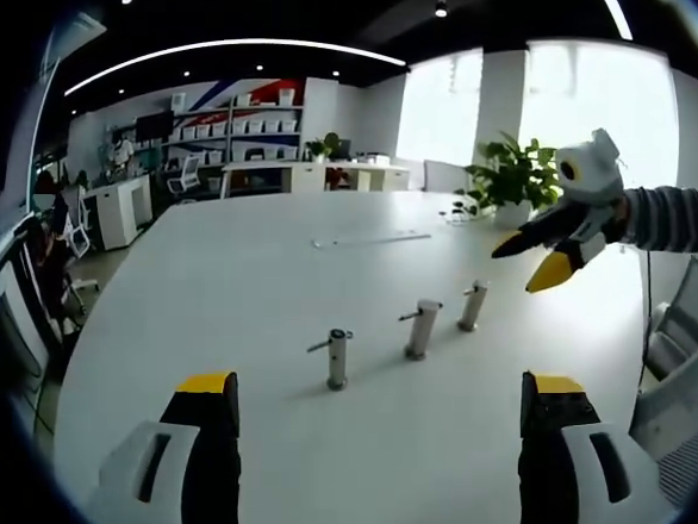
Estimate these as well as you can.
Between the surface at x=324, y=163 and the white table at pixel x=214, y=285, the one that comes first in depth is the white table at pixel x=214, y=285.
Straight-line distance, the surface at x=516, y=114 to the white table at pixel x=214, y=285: 2.90 meters.
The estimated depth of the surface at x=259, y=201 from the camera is 0.85 meters.
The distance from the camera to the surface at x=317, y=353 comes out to 0.25 meters.
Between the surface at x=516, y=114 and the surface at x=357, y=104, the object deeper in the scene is the surface at x=357, y=104.
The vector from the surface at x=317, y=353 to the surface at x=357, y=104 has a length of 5.77 meters.
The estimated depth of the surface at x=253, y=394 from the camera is 0.19 meters.
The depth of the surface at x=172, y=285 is 0.33 meters.
